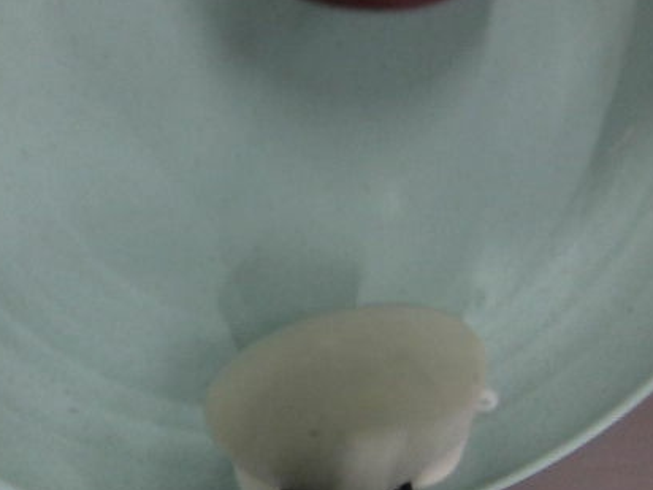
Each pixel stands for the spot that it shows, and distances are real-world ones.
Input: How far would I have to move to get from the spot at pixel [317, 102] to the spot at pixel [57, 5] in a straight line? A rough figure will do. Tell me briefly.
Output: It comes to 5 centimeters.
Input: The spot at pixel [57, 5] is less than 7 centimeters from camera, true? Write 1 for yes and 0 for no.
Output: 0
Input: Depth estimate for the spot at pixel [368, 390], please. A rough figure will do. Tell me briefly.
Output: Close to 15 centimeters.
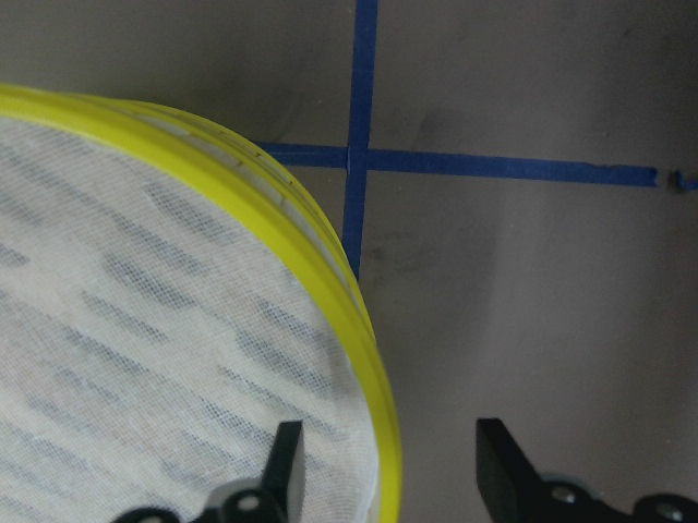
Input: How far would I have to move to get from the spot at pixel [497, 80] to the spot at pixel [545, 216] in a straight line? A rough figure will do. Tell me briefly.
Output: It comes to 7 centimeters.
Input: The spot at pixel [517, 332] is less than 12 centimeters from camera, true? Write 1 for yes and 0 for no.
Output: 0
Input: Depth estimate for the spot at pixel [460, 195], please. A rough figure will do. Tell me briefly.
Output: Close to 25 centimeters.
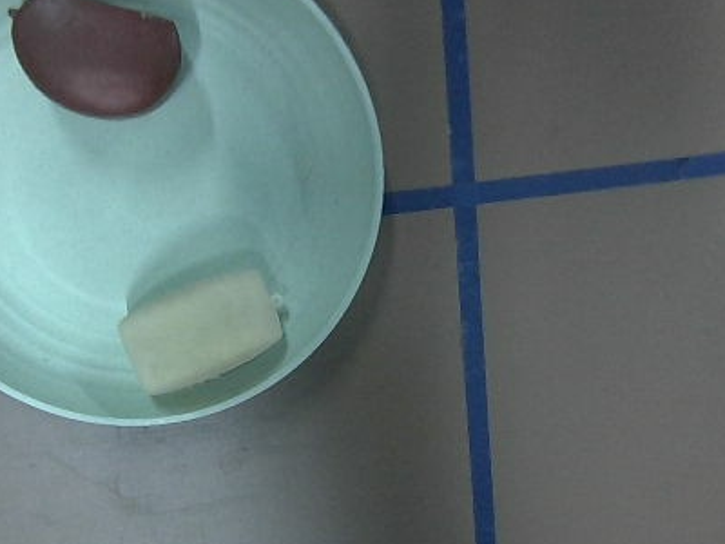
Input: How far would I have to move to get from the spot at pixel [435, 44] to the spot at pixel [374, 142] in a straight line? A rough figure will do. Tell me briefly.
Output: It comes to 6 centimeters.
Input: The spot at pixel [374, 142] is less than 80 centimeters from camera, true? Write 1 for yes and 0 for no.
Output: 1
Input: Depth estimate for the spot at pixel [432, 187], please. A rough figure will do. Tell me briefly.
Output: Close to 37 centimeters.
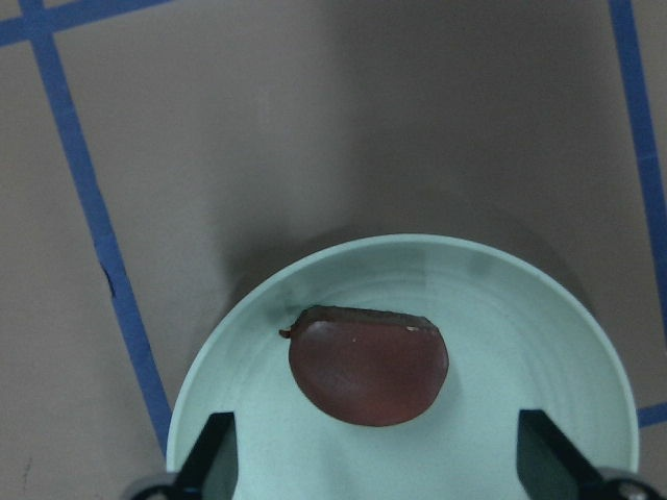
Input: How far would I have to move to get from the spot at pixel [14, 377] to the spot at pixel [397, 332] in a straight line? A rough figure will do. Tell me briefly.
Output: It comes to 17 centimeters.
Input: The spot at pixel [307, 58] is less than 8 centimeters from camera, true? Write 1 for yes and 0 for no.
Output: 0
Input: Depth estimate for the spot at pixel [96, 484], please. A rough figure will do. Tell me briefly.
Output: Close to 22 centimeters.
